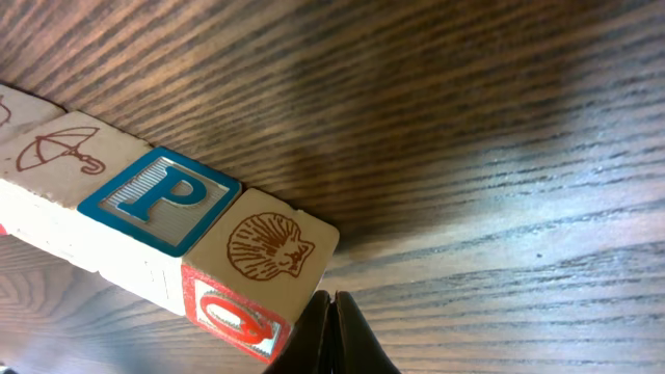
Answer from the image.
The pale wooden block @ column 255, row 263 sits 83 millimetres from the camera.
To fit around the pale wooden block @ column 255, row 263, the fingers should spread 31 millimetres.
